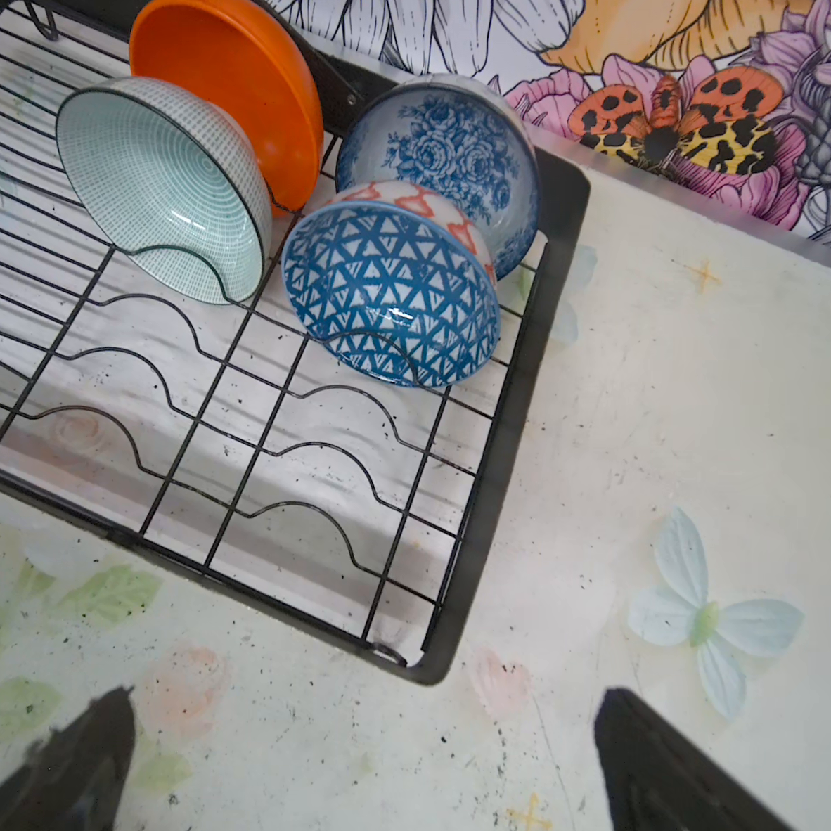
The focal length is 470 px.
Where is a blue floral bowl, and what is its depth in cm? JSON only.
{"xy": [439, 136], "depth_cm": 28.0}
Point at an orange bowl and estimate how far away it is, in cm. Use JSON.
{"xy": [218, 48], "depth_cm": 24.3}
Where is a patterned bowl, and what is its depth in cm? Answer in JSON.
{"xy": [387, 261], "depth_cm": 27.8}
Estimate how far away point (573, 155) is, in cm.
39.6
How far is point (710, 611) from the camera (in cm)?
29.7
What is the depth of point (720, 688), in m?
0.286
